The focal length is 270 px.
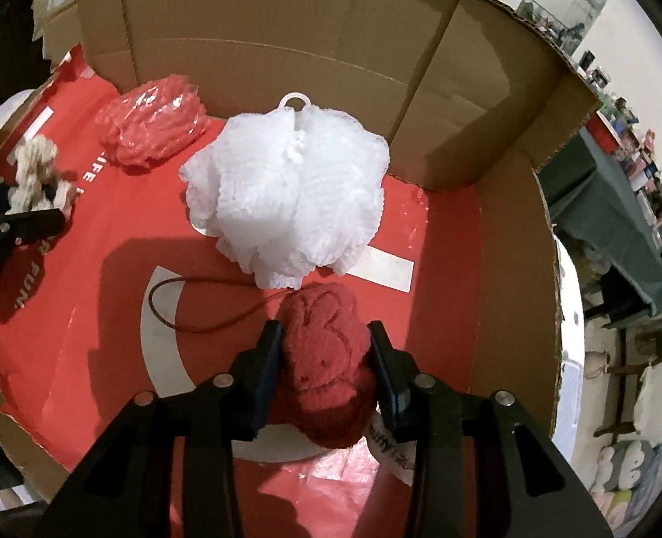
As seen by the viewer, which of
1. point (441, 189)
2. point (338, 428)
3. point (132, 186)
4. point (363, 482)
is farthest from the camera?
point (441, 189)

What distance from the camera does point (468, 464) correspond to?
8.4 centimetres

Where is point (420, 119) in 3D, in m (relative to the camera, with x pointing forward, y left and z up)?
(0.137, -0.053, 0.087)

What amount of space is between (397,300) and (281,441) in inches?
3.84

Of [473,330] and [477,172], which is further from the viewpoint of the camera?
[477,172]

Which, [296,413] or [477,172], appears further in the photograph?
[477,172]

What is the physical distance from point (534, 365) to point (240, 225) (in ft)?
0.41

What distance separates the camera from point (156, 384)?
0.340 ft

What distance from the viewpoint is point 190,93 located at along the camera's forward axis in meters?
0.13

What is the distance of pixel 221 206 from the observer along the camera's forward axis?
0.09 meters

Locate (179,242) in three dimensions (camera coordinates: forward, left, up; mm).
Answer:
(133, 83, 14)

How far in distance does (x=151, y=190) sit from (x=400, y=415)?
0.578ft

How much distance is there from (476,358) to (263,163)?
0.13 metres

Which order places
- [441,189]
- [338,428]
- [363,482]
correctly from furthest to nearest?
1. [441,189]
2. [363,482]
3. [338,428]

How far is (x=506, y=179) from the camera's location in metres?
0.13

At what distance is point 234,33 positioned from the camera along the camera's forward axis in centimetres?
10.7

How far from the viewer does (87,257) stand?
11.5cm

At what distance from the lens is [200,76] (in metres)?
0.14

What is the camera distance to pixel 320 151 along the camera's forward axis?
9.4cm

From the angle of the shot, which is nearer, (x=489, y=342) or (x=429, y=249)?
(x=489, y=342)

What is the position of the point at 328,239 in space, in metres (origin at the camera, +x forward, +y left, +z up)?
(0.104, 0.001, 0.011)

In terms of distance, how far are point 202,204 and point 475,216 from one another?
6.21 inches

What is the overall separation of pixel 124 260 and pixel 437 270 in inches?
7.26
